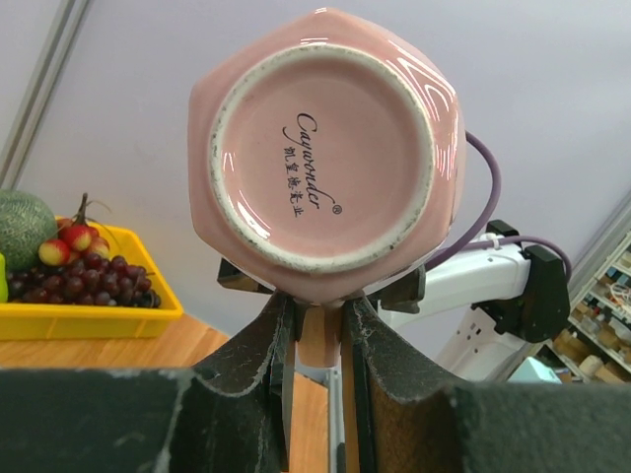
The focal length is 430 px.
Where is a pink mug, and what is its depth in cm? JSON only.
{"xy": [328, 140], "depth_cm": 8.8}
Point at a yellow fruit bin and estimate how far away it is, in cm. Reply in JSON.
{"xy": [21, 320], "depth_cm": 51.2}
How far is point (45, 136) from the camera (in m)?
0.774
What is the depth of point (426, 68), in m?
0.086
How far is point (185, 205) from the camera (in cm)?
81.1
